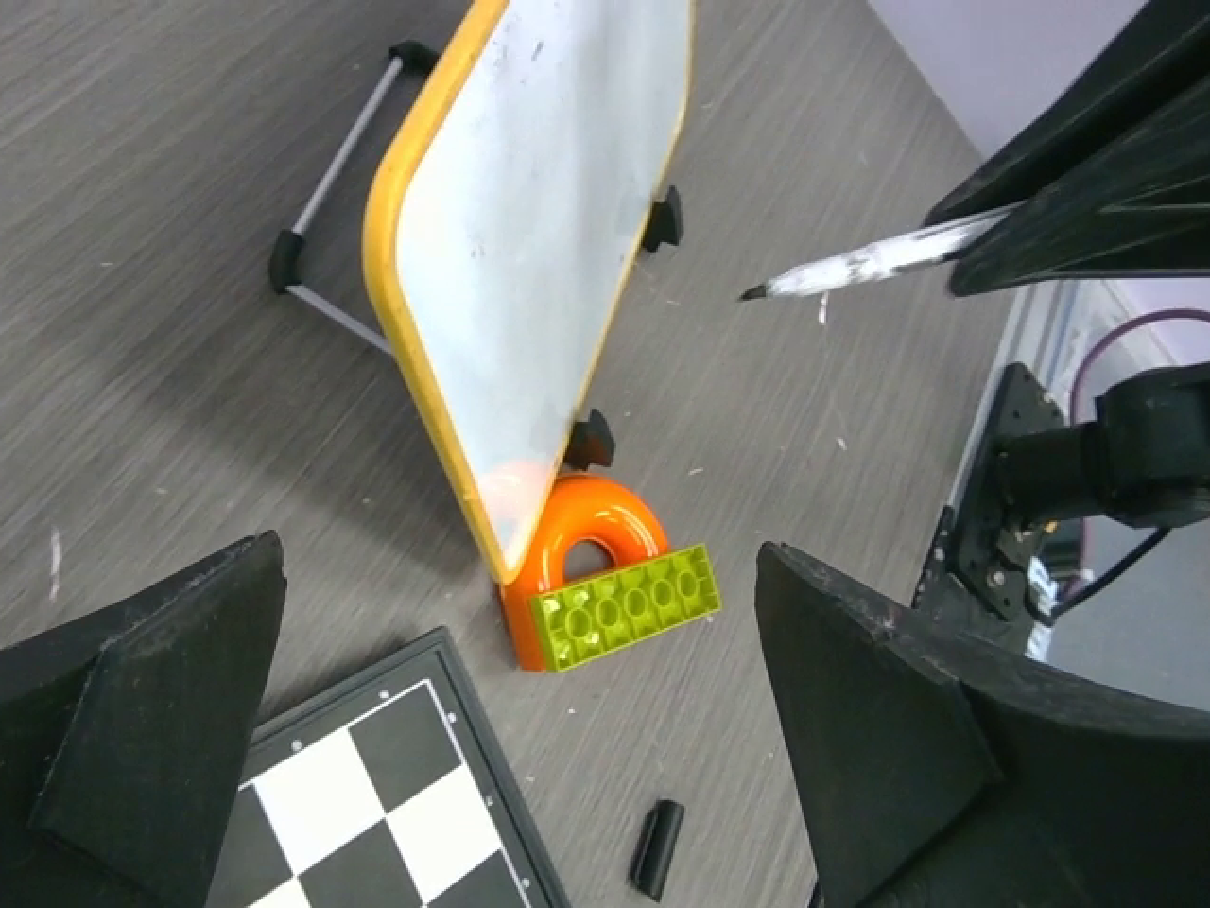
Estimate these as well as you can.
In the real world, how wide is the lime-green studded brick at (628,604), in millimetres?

31 mm

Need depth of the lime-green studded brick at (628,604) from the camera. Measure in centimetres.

36.2 cm

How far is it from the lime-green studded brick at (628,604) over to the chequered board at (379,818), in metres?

0.136 m

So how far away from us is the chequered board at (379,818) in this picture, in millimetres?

292 mm

